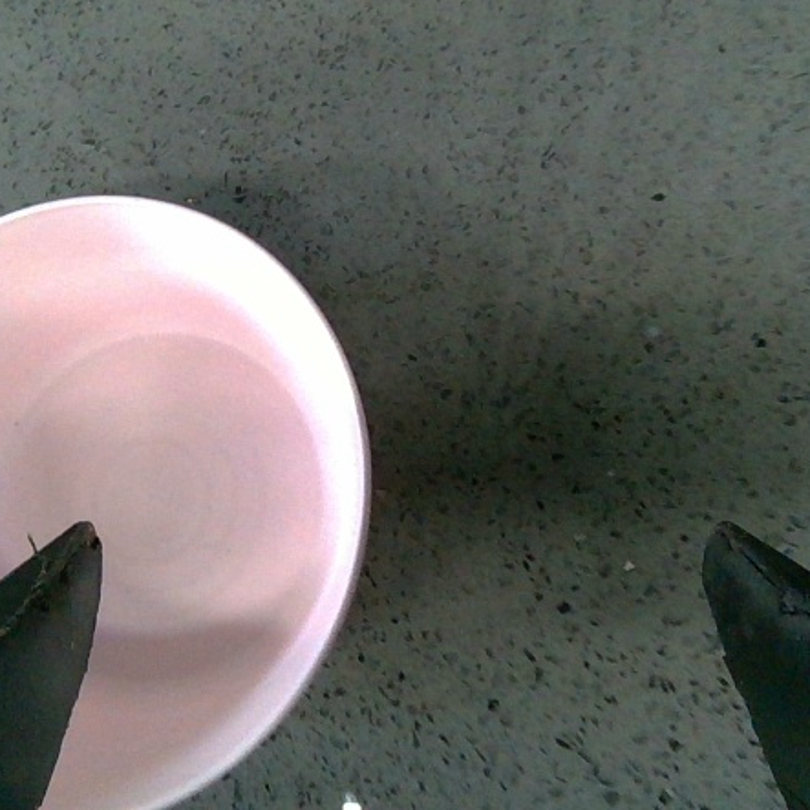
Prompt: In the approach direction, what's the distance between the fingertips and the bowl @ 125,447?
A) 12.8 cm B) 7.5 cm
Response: B)

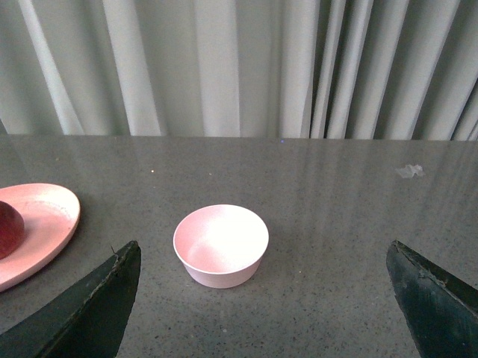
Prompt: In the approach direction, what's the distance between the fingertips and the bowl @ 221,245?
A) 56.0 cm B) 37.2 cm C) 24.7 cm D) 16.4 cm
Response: C)

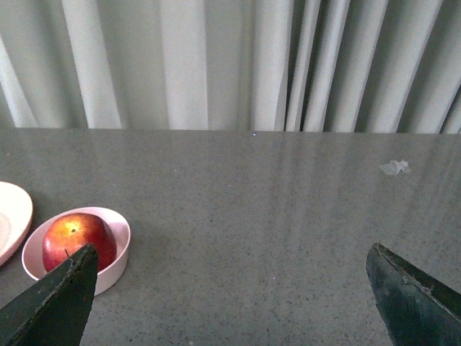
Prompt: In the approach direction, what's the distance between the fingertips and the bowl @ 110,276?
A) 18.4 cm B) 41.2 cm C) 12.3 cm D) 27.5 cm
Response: A)

